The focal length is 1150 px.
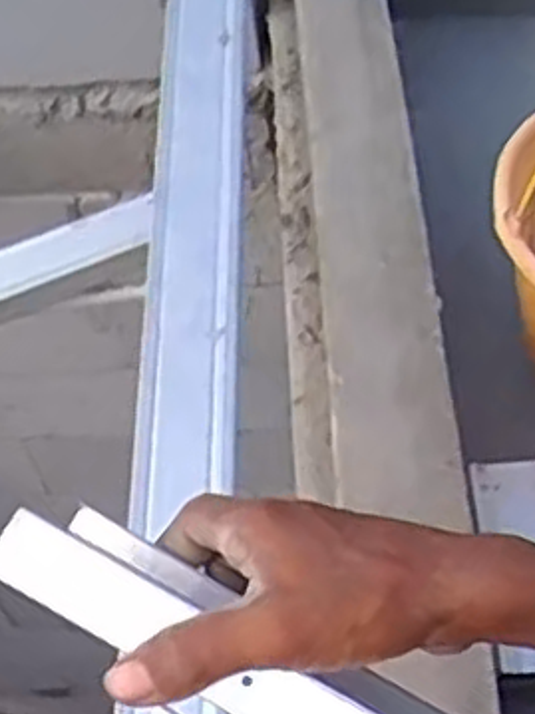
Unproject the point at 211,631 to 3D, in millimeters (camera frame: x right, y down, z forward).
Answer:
(-21, 100, 416)

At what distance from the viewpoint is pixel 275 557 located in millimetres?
440

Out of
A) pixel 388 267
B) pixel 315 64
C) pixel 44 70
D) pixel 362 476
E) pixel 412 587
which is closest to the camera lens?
pixel 412 587

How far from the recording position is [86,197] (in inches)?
71.35

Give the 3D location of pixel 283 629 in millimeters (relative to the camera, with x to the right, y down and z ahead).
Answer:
(5, 99, 412)

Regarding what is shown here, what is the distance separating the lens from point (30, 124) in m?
1.725

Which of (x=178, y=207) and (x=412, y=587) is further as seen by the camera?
(x=178, y=207)

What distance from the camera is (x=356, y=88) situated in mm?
1139

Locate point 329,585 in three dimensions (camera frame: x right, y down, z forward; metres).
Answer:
(0.023, 0.085, 0.424)

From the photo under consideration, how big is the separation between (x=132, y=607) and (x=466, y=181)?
1.132 m

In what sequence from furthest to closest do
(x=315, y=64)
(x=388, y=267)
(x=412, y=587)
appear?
1. (x=315, y=64)
2. (x=388, y=267)
3. (x=412, y=587)

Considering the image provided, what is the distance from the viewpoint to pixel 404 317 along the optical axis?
0.993 m

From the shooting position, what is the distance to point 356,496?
2.991ft

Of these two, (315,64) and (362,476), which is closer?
(362,476)

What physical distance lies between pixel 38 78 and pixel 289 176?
43.9 centimetres

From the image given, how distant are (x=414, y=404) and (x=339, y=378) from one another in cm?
6.5

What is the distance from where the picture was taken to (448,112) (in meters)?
1.442

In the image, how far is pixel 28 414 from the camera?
7.210 feet

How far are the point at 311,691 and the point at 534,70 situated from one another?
1090mm

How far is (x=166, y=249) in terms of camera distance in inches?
40.08

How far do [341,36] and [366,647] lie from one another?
2.830ft

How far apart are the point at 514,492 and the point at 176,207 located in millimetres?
389
